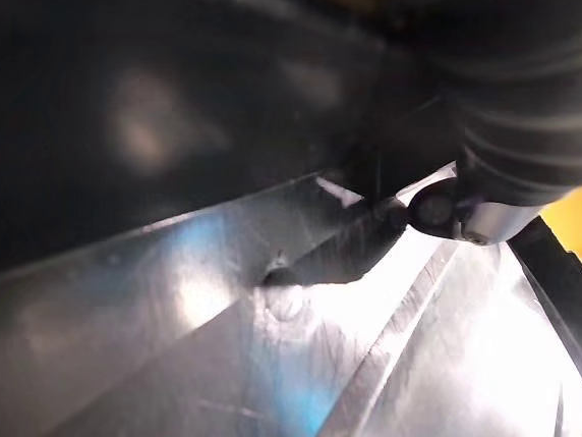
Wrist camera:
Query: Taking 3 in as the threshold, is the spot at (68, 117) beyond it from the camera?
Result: no
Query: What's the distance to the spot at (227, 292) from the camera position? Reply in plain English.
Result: I'd say 2.8 in.
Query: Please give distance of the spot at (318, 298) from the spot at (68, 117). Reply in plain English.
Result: About 2.5 in, straight-line.
